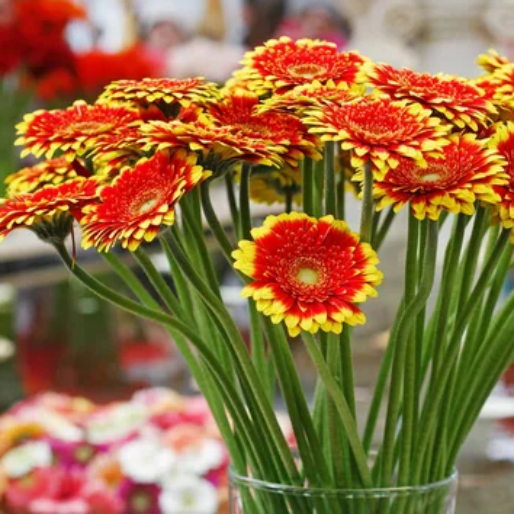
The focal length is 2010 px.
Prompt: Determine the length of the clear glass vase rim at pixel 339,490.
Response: 0.15 meters

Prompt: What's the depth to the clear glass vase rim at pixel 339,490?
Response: 1.32 meters

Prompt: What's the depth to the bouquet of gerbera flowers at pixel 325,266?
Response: 1.29 meters

